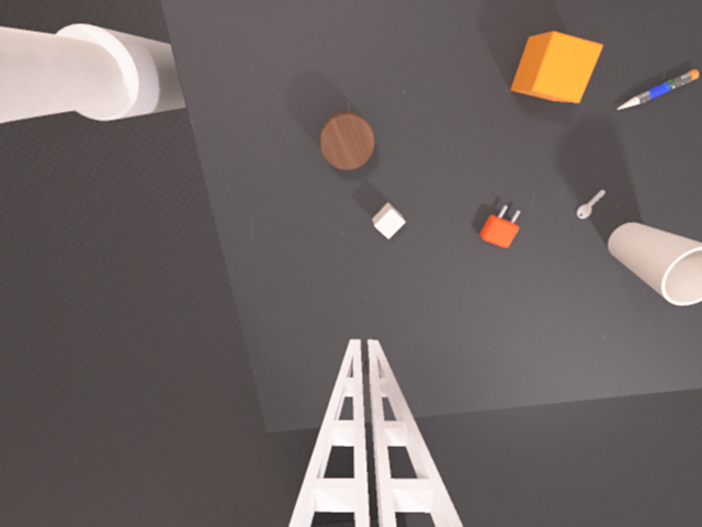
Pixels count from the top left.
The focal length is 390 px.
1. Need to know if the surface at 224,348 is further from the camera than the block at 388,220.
yes
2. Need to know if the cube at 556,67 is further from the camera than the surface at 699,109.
no
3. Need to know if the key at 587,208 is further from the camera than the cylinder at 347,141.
yes
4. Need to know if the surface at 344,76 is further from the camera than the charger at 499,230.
no
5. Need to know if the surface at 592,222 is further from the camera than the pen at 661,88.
yes
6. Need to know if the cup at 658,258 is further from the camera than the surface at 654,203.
no
